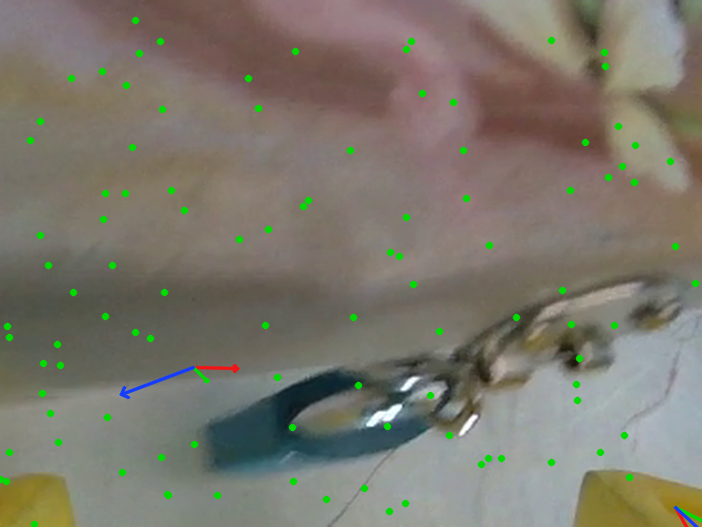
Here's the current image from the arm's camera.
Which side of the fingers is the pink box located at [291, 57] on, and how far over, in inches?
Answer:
With respect to the gripper tips, the lateral displacement of the pink box located at [291, 57] is 0.1 inches to the left.
